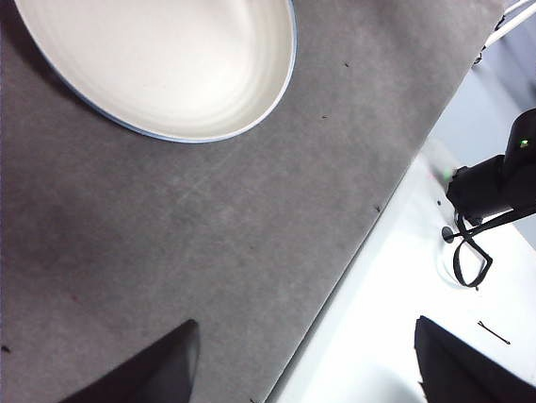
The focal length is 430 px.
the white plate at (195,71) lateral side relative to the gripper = left
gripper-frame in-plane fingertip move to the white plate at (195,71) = left: 0.094 metres and up: 0.067 metres
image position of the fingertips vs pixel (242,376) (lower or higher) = higher
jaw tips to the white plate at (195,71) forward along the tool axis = 0.272 metres
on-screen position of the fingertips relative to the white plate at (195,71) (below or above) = below
